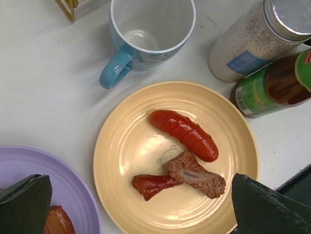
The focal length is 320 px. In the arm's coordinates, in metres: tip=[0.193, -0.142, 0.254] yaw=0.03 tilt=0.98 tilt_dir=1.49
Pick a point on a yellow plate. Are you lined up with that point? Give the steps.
Yellow plate: at (136, 148)
Spot straight below the gripper: (111, 177)
Offset right in the image ≈ 0.029 m
Offset up in the image ≈ 0.034 m
Image right, in the arm's axes = (cos(yaw), sin(yaw)) = (cos(0.03), sin(0.03)) = (1.000, 0.030)
Image up, in the arm's axes = (-sin(yaw), cos(yaw)) = (-0.030, 1.000)
Move = offset right * image right + offset up * image up = 0.029 * (1.000, 0.030) + 0.034 * (-0.030, 1.000) = (0.028, 0.035) m
Goal = tip + move = (0.193, -0.142) + (0.028, 0.035) = (0.221, -0.107) m
Length of the move = sqrt(0.028^2 + 0.035^2) = 0.045 m
Lined up (within 0.02 m)? 0.045 >= 0.02, so no
